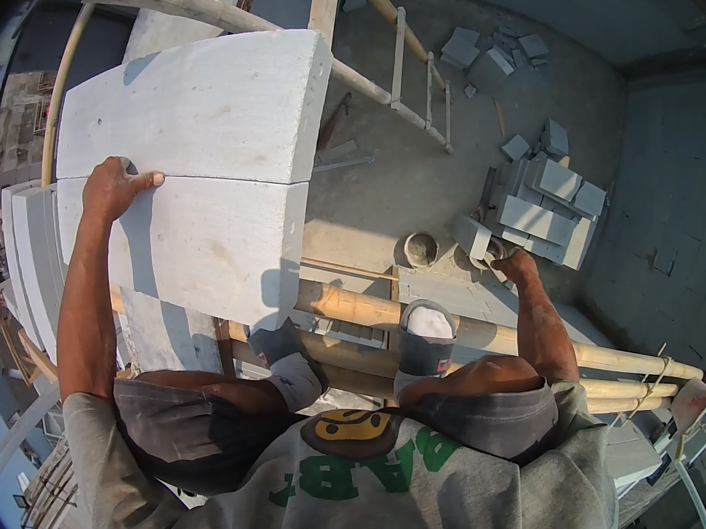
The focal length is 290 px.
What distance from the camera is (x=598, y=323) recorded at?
1884 mm

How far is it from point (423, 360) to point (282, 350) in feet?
0.850

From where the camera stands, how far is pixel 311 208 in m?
2.428

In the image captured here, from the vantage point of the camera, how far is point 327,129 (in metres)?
2.155

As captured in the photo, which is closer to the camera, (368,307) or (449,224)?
(368,307)

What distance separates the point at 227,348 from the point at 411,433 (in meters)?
0.497

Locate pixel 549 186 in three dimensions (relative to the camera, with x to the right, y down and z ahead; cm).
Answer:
(120.3, -50.6, 145.8)

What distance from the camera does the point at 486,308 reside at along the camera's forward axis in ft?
6.266

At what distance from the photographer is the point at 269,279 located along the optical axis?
1.185ft

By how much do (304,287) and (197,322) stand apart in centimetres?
24.0

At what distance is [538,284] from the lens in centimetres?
41.5

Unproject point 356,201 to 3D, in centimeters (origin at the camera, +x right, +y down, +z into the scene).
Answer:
(2.3, -50.9, 233.8)

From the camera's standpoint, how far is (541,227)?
168.8 cm

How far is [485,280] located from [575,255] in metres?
0.843

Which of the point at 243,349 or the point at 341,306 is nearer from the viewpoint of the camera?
the point at 341,306

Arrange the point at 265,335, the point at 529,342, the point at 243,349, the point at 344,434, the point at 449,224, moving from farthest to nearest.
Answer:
1. the point at 449,224
2. the point at 243,349
3. the point at 265,335
4. the point at 529,342
5. the point at 344,434

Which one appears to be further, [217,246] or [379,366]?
[379,366]

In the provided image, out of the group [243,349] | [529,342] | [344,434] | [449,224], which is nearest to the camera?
[344,434]

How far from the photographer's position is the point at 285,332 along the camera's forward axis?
21.54 inches

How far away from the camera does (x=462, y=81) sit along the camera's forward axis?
192.2 centimetres

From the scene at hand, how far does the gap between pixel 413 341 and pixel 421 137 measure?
2.010 m

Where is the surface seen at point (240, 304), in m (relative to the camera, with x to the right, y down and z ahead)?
(-0.157, 0.054, 0.379)

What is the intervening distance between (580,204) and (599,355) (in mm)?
1498
